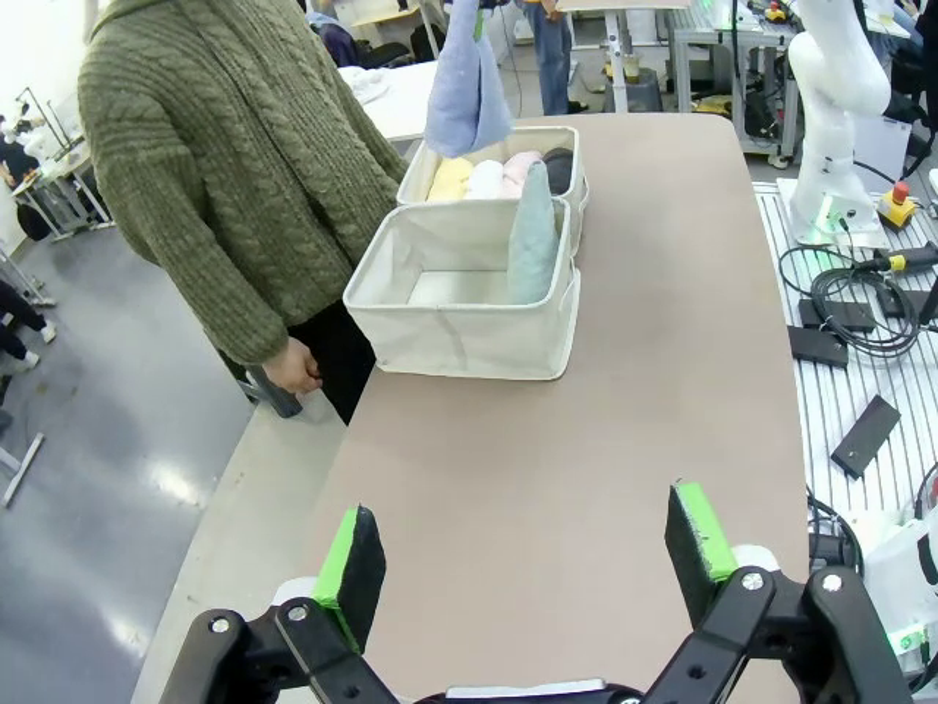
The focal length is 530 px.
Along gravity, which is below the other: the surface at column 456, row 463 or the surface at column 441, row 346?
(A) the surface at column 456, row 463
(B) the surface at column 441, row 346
A
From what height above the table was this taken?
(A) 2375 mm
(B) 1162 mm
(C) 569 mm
C
